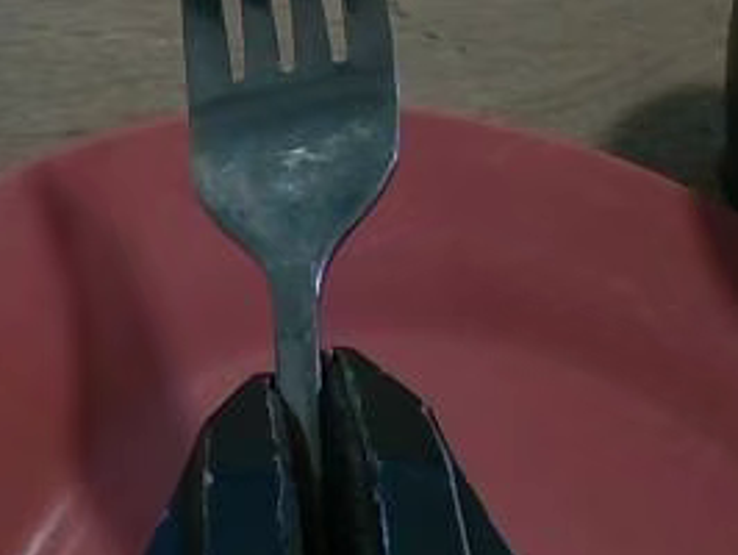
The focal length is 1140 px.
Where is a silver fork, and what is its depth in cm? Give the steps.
Pixel: (289, 142)
Edges: (190, 100), (395, 87)
Apparent size = sqrt((395 - 190)**2 + (100 - 87)**2) = 205 px
True size ~ 2.3 cm
Distance = focal length * true size / apparent size = 1140 * 2.3 / 205 = 12.8 cm
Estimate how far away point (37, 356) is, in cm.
14.8
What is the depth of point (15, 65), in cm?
20.0
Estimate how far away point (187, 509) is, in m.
0.080
